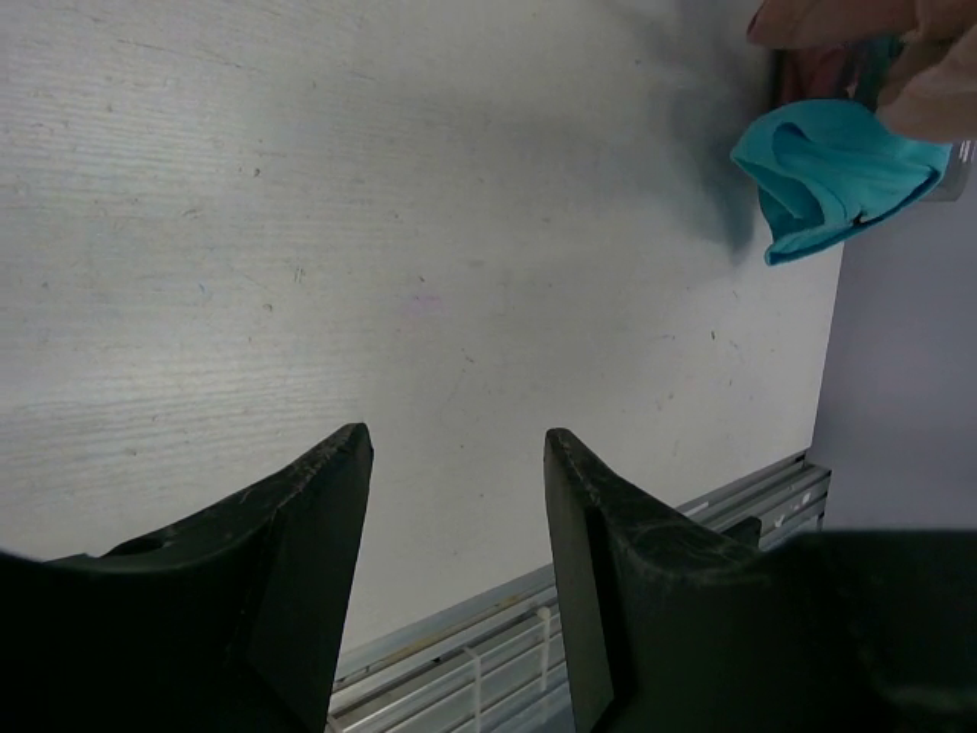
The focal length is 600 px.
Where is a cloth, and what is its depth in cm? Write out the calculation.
Position in the image: (832, 174)
Edge pixels: (821, 99), (867, 228)
Size in pixels = sqrt((867 - 821)^2 + (228 - 99)^2) = 137 px
Real size ≈ 9.8 cm
Depth = focal length * real size / size in pixels = 600 * 9.8 / 137 = 42.9 cm
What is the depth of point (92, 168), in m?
0.207
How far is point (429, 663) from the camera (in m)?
0.379
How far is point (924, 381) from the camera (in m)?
0.669
